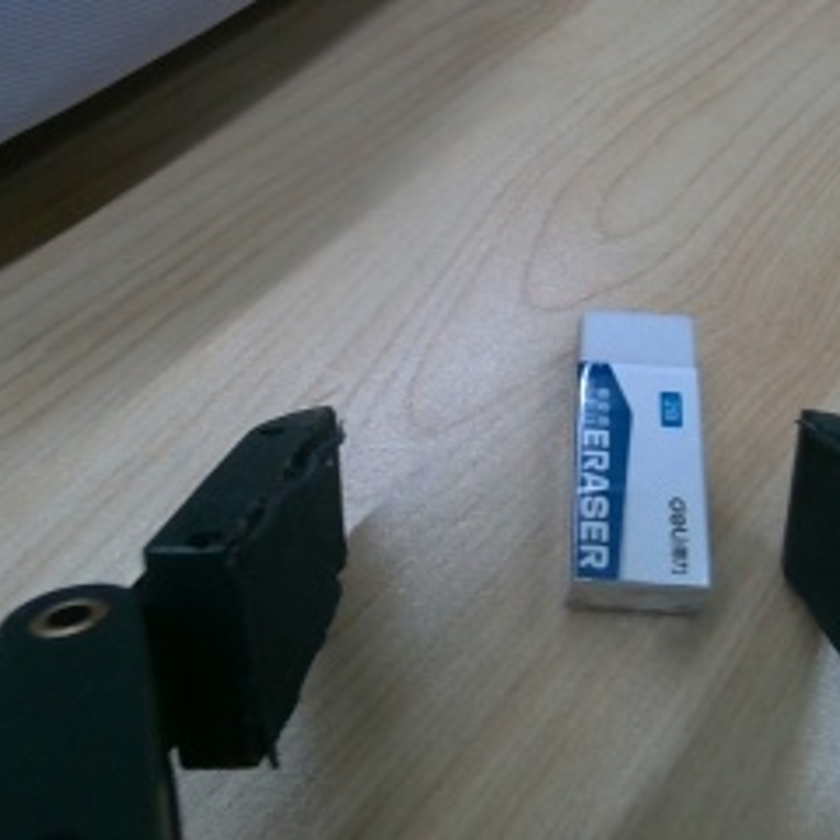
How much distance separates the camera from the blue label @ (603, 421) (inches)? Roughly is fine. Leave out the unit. 4
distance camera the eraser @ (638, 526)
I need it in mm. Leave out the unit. 97
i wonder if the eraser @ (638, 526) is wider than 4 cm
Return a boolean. False
